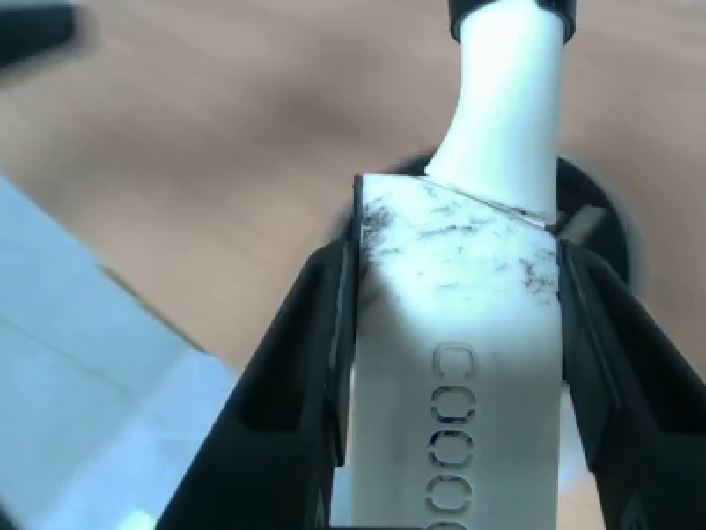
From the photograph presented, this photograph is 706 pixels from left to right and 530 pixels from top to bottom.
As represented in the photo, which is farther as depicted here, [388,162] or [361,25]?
[361,25]

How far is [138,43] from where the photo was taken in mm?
887

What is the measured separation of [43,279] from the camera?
3.623ft

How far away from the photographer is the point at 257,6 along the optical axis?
84.3cm

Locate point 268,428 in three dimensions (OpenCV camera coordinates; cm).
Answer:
(-1.2, 2.4, 8.5)

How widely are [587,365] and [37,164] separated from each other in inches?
32.89

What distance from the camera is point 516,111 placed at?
0.122 metres

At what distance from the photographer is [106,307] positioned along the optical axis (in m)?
1.225

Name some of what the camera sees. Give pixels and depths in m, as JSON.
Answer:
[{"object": "holder", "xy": [606, 213], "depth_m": 0.251}, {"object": "utensil", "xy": [495, 101], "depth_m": 0.123}]

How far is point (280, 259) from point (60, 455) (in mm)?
1025

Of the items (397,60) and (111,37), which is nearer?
(397,60)

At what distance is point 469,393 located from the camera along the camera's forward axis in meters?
0.115

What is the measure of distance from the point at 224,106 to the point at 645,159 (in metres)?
0.492

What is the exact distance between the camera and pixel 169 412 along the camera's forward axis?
57.44 inches

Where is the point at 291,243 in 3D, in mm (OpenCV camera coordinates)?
(-58, -21, 572)

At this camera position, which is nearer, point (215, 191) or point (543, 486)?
point (543, 486)

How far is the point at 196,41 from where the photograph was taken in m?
0.841

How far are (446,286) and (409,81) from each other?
0.577 meters
